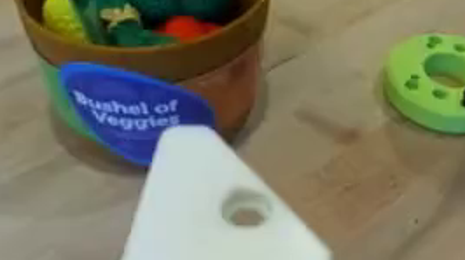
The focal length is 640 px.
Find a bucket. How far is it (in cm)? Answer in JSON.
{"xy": [212, 65], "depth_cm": 32.8}
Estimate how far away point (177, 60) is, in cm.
31.2
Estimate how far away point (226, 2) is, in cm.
39.4
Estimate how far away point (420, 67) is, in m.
0.438
